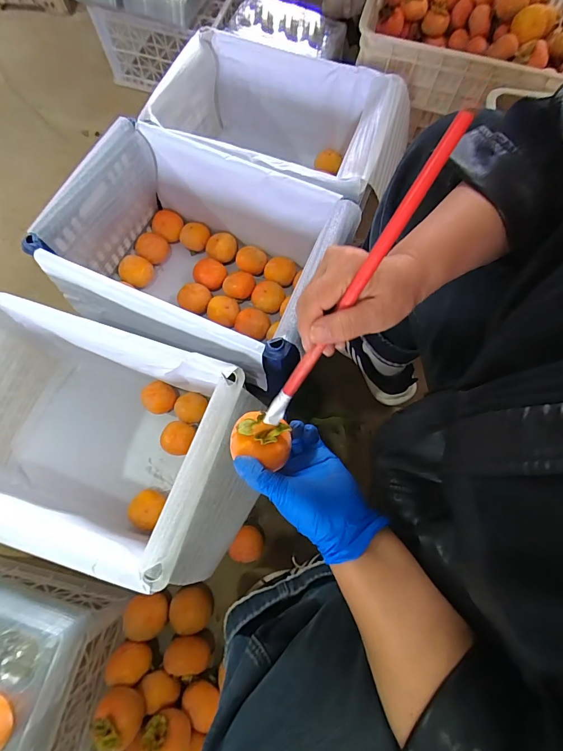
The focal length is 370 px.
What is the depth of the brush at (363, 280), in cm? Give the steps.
Opposite edges: (468, 111), (269, 423)
Actual size parallel to the image plane ~ 27.1 cm
Size in pixels = sqrt((468 - 269)**2 + (423 - 111)**2) = 370 px
Depth = focal length * actual size / size in pixels = 370 * 27.1 / 370 = 27.1 cm
